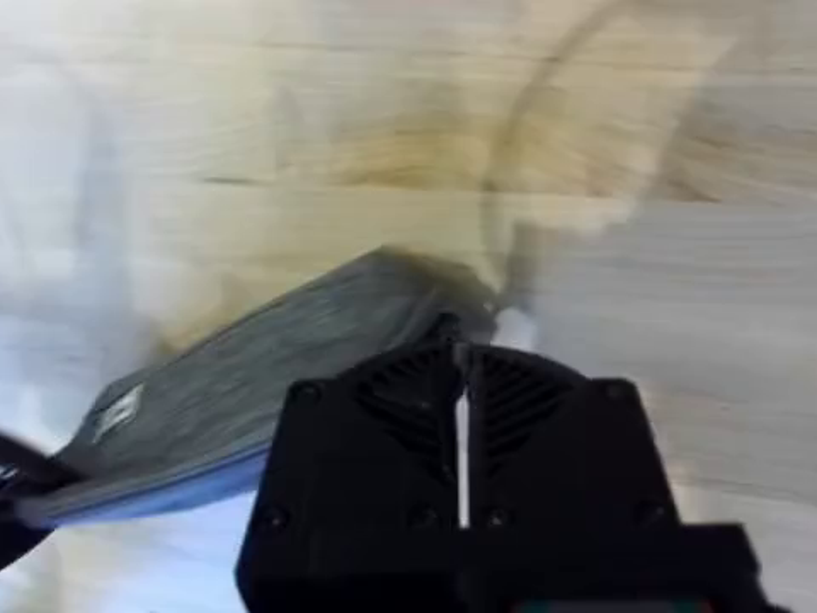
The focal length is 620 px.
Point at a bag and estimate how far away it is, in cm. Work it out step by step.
Position in the image: (247, 392)
Endpoints: (26, 517), (481, 281)
Apparent span = √((481 - 26)² + (517 - 281)²) = 513 px
True span ≈ 23.8 cm
Depth = focal length × true span / apparent span = 620 × 23.8 / 513 = 28.8 cm
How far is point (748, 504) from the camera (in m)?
0.296
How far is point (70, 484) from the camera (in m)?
0.297
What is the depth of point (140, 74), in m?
0.322
